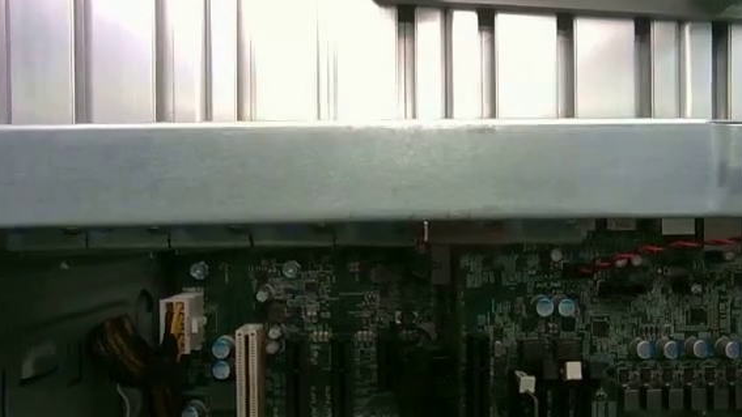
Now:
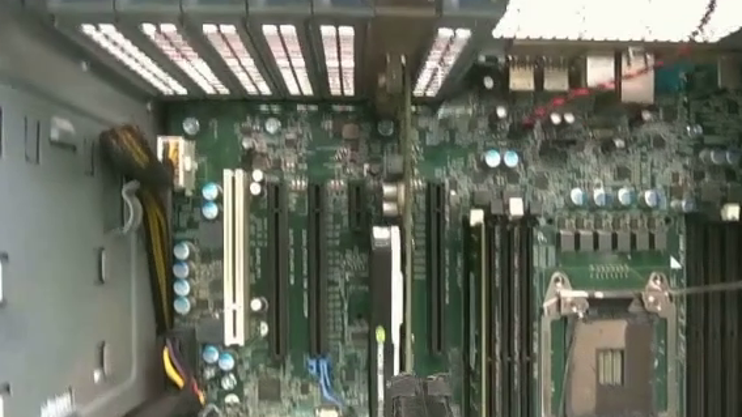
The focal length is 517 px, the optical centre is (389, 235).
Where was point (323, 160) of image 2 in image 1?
[349, 307]
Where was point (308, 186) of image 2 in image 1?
[331, 339]
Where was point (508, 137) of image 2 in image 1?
[562, 277]
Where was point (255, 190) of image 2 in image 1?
[272, 349]
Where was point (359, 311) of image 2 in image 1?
out of view
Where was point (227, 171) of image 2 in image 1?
[239, 330]
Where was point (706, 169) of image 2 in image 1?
out of view
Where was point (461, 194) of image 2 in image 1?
[507, 343]
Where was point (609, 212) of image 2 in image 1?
[680, 362]
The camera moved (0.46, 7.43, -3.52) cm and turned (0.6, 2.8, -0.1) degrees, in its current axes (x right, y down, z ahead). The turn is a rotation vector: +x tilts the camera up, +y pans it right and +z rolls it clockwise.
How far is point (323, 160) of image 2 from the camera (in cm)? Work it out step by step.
Same point in image 1: (349, 307)
Lens distortion: small
With the camera's turn undone = (349, 307) rotated by (-0.6, -2.8, 0.1) degrees = (323, 313)
Disparity in y = 313 - 160 = 153 px
Pixels from centre = 313 - 235 = 78 px
Depth = (focal length * move down - pixels from centre * move ahead) / disparity = (517 * 7.43 - 78 * (-3.52)) / 153 = (3841.31 - (-274.56)) / 153 = 4115.87 / 153 = 26.9 cm
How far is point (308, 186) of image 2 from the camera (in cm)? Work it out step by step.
Same point in image 1: (331, 339)
Lens distortion: small
With the camera's turn undone = (331, 339) rotated by (-0.6, -2.8, 0.1) degrees = (305, 345)
Disparity in y = 345 - 186 = 159 px
Pixels from centre = 345 - 235 = 110 px
Depth = (focal length * move down - pixels from centre * move ahead) / disparity = (517 * 7.43 - 110 * (-3.52)) / 159 = (3841.31 - (-387.2)) / 159 = 4228.51 / 159 = 26.6 cm
